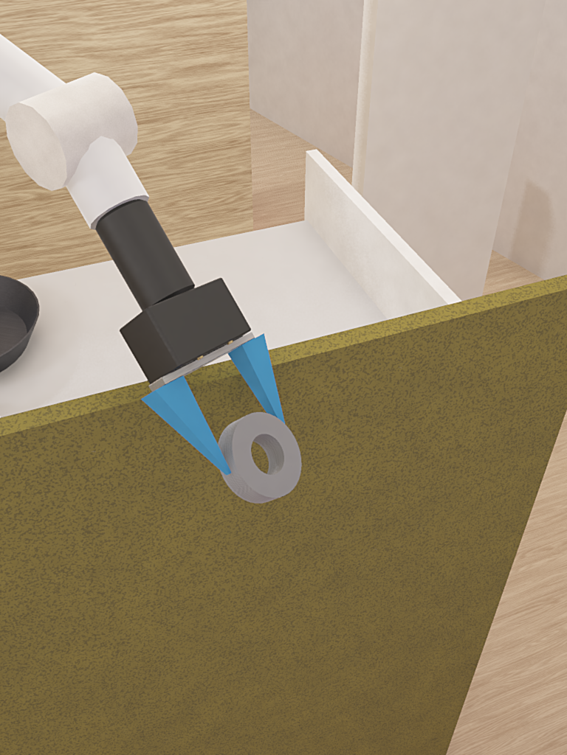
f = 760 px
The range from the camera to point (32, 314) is 114 cm.
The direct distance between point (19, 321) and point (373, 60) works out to 84 cm.
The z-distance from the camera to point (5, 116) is 57 cm.
